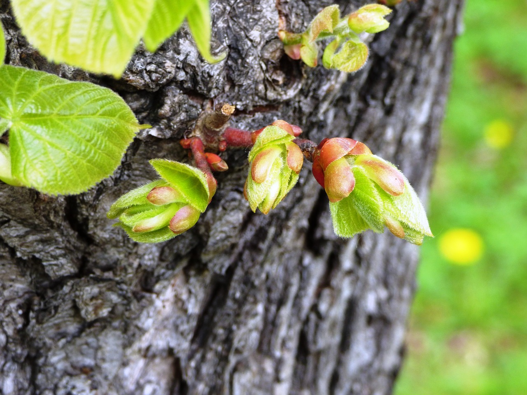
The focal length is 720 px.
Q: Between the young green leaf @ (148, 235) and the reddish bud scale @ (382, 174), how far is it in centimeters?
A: 5.9 cm.
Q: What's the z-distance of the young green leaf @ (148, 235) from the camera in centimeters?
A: 17.9 cm.
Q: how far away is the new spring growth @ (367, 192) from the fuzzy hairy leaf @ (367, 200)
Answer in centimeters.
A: 0.2 cm.
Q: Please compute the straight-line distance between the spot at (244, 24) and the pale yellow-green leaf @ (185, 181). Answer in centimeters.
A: 5.0 cm.
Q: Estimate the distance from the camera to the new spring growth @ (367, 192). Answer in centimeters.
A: 17.4 cm.
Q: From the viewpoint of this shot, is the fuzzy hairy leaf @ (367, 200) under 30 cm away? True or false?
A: True.
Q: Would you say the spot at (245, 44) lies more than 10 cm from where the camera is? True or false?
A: True.
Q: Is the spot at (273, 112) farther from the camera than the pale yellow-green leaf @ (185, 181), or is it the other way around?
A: The spot at (273, 112).
